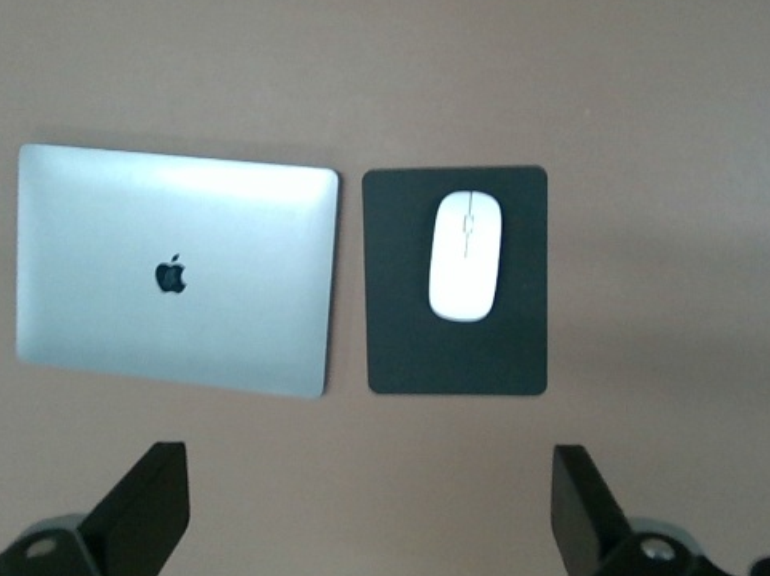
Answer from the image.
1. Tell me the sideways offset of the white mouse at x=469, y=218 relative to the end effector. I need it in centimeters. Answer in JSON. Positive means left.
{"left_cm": -6.2}
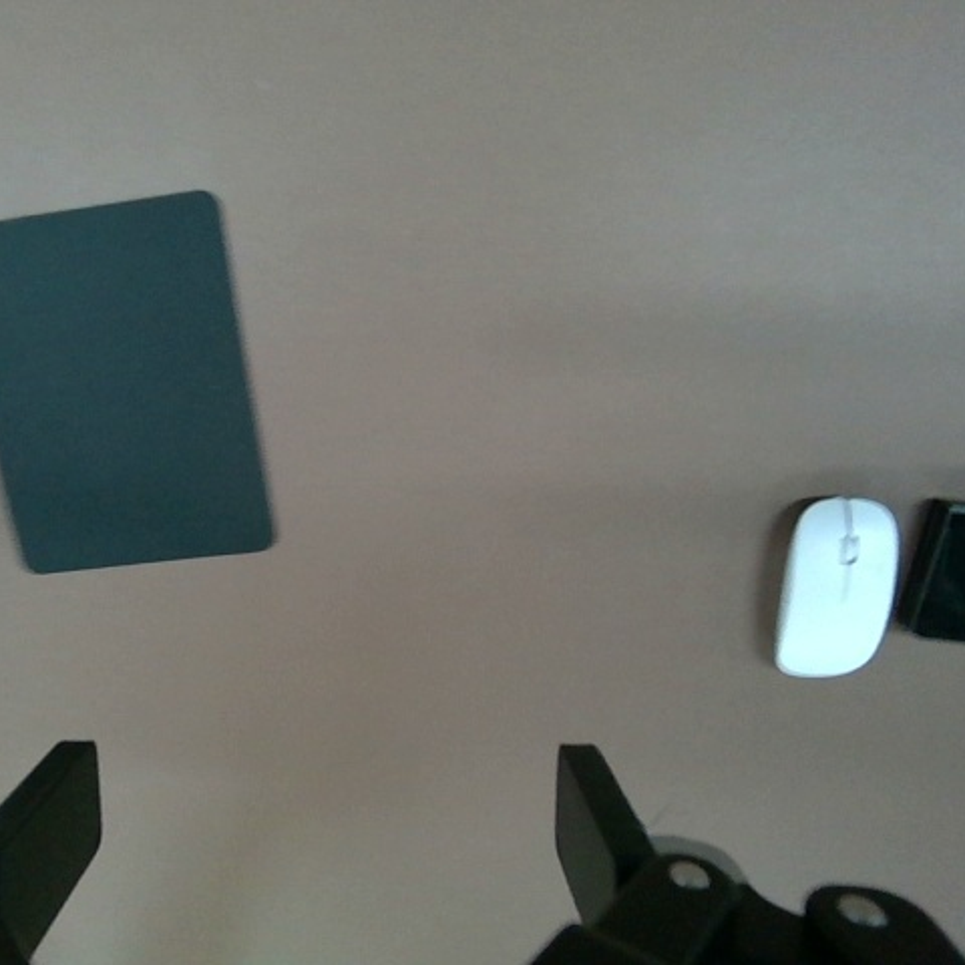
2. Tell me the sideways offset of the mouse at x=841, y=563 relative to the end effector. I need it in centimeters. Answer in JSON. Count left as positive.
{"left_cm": -27.5}
